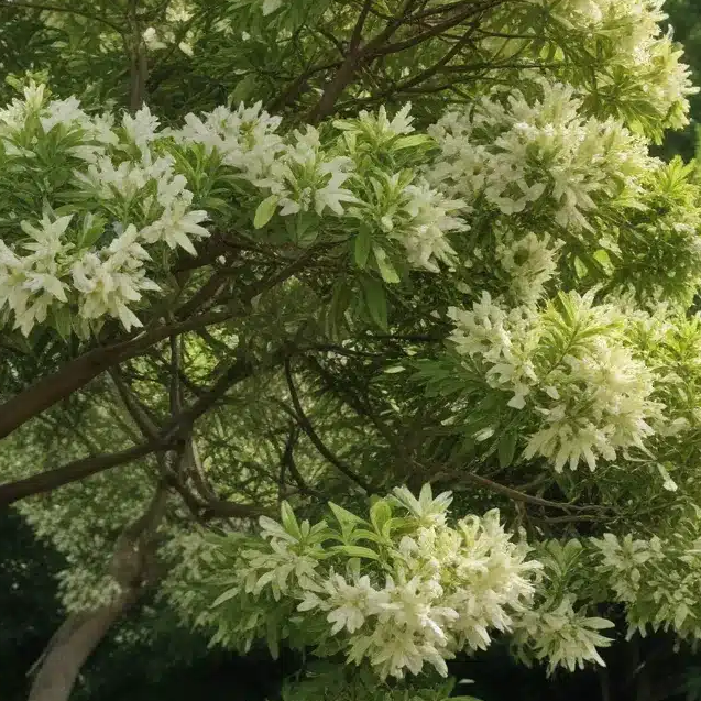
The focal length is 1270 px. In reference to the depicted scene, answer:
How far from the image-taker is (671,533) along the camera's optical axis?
3.97 m

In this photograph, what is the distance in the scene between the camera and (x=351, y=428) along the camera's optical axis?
5.18m

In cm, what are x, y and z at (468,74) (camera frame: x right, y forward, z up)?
(37, 395, 87)

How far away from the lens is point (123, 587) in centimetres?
667

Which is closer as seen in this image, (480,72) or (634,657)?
(480,72)

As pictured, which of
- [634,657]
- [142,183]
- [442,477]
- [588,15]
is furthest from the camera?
[634,657]

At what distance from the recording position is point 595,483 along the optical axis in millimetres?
4193

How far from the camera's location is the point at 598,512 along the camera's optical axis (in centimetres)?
407

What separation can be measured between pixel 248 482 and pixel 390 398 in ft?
5.97

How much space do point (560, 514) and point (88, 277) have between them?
279cm

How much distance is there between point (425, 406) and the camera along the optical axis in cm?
434

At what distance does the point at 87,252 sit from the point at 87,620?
4.55 m

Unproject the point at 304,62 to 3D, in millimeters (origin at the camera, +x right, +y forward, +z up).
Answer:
(-139, 3772, 866)

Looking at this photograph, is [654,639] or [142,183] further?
[654,639]

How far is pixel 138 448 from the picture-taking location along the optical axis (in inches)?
216

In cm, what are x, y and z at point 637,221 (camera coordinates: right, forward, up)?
(91, 401, 41)

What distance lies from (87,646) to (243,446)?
134 centimetres

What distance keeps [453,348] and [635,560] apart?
943 mm

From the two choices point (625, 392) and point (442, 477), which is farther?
point (442, 477)

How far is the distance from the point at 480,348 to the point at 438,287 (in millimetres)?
661

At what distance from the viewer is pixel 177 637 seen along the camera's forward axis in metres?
8.82

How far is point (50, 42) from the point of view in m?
4.40

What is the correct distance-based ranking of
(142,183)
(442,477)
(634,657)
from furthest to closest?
(634,657), (442,477), (142,183)
